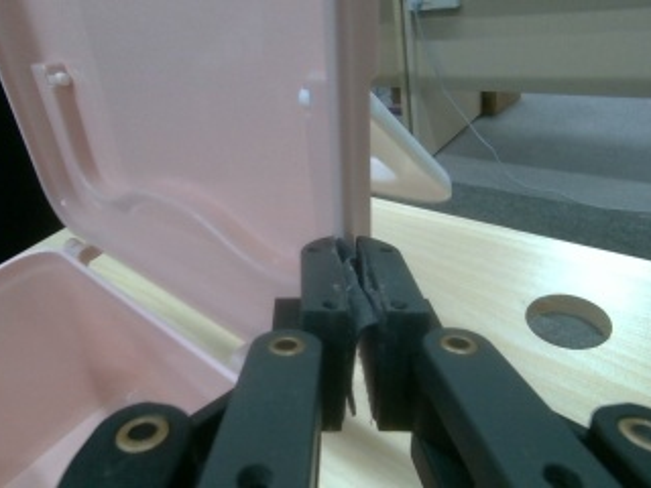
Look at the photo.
Question: nearer the camera? the point at column 507, row 74 or the point at column 550, row 133
Answer: The point at column 507, row 74

Question: Which has more distance from the camera: the point at column 3, row 356 or the point at column 519, row 428?
Answer: The point at column 3, row 356

Question: Give an estimate of the distance between the point at column 550, row 133 and the point at column 460, row 255. I need it in metres. No need to be exact.
Answer: 1.7m

Question: So how far away from us is the point at column 495, row 55 in this picture? I need it in metres. No need to be exact.
Answer: 1.4m

